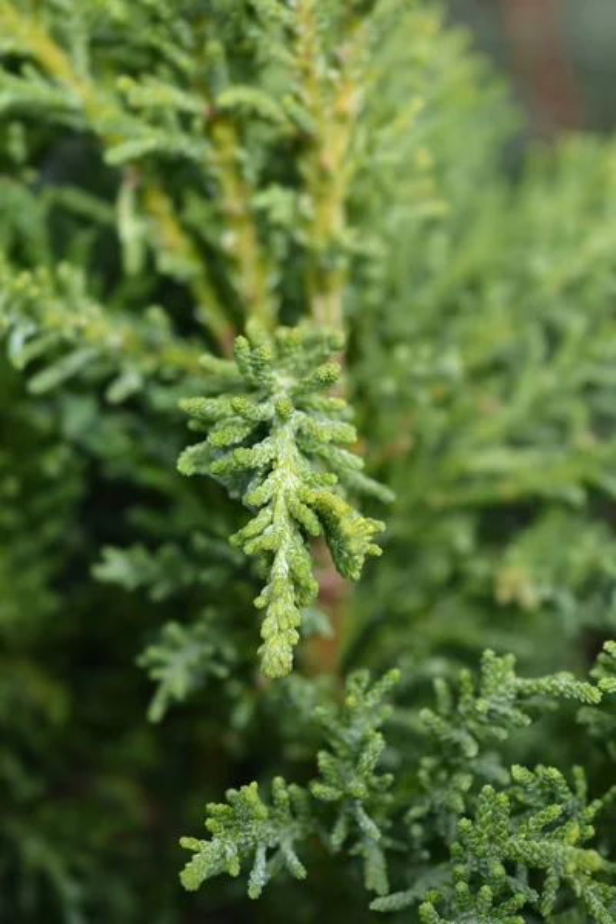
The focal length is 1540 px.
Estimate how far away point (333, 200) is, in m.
0.253
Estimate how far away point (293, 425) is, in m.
0.209
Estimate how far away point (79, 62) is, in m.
0.253
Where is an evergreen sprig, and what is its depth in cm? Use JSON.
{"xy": [287, 470], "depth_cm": 20.4}
